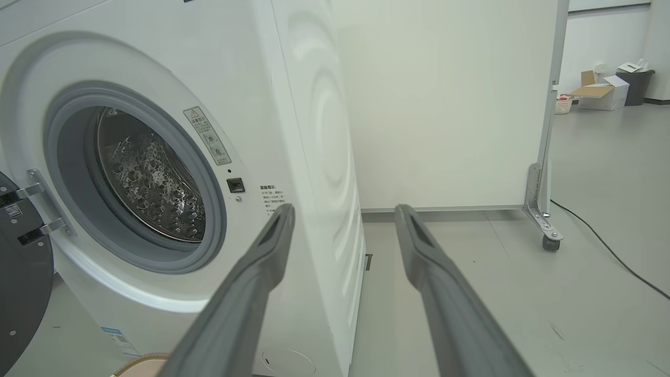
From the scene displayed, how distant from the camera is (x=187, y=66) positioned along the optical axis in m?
0.286

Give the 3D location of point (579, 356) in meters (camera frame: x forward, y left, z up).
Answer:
(0.503, -0.518, -0.309)

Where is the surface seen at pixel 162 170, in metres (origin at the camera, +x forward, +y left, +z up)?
(0.481, 0.319, 0.072)

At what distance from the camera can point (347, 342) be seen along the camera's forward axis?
0.543 m

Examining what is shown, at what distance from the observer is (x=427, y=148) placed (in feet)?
2.893

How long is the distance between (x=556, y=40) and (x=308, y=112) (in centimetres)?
78.2

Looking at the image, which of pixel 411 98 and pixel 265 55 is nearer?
pixel 265 55

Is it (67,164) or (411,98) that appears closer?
(67,164)

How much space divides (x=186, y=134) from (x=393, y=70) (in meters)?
0.683

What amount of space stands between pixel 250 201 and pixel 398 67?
2.250 feet

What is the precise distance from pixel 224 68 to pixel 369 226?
883mm

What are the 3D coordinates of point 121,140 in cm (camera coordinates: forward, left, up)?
(46.5, 38.6, 12.6)

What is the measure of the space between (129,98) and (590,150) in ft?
6.974

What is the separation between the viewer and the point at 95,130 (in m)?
0.428

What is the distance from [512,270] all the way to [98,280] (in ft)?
3.400

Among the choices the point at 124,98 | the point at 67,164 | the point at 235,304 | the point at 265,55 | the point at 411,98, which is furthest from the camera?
the point at 411,98

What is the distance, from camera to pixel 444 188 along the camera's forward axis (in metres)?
0.934

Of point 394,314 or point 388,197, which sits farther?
point 388,197

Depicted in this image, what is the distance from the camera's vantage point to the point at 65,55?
0.314 meters

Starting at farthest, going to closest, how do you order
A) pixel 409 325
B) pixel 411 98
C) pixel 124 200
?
pixel 411 98
pixel 409 325
pixel 124 200

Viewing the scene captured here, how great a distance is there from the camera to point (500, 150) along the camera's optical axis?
83.4cm

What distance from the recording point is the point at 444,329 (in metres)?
0.063

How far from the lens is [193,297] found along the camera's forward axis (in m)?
0.494
